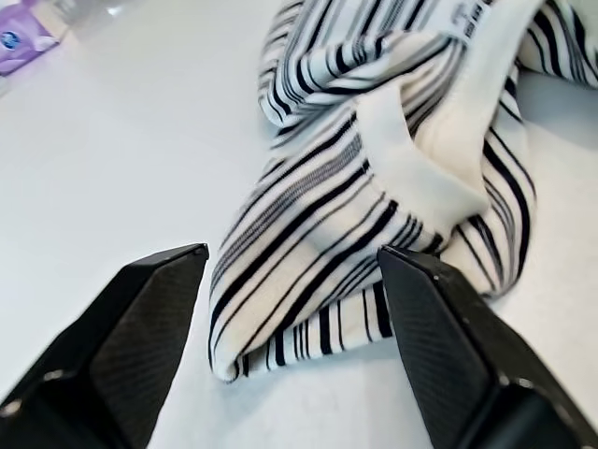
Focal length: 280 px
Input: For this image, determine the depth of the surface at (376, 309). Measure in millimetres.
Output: Around 110mm.
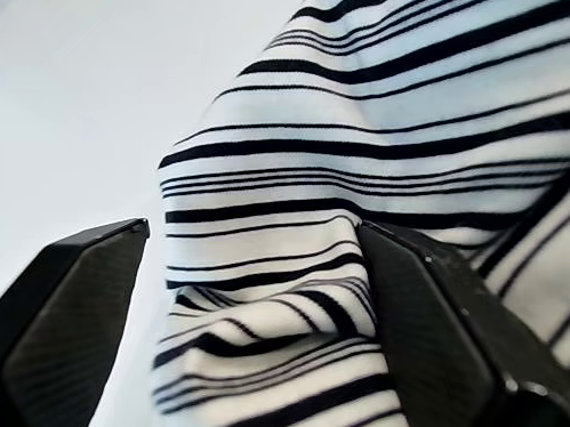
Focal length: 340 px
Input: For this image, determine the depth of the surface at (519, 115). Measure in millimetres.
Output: Around 83mm.
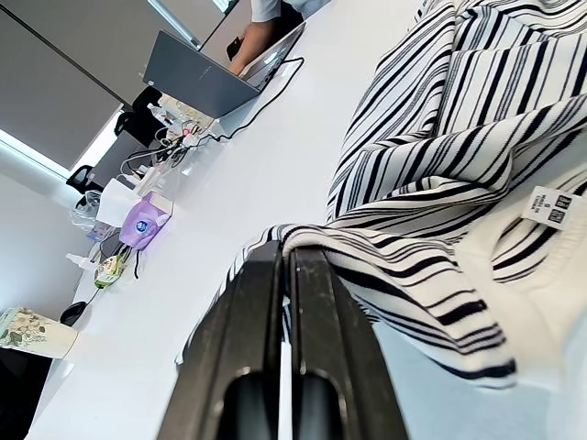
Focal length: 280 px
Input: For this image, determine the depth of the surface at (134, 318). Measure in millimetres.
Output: Around 471mm.
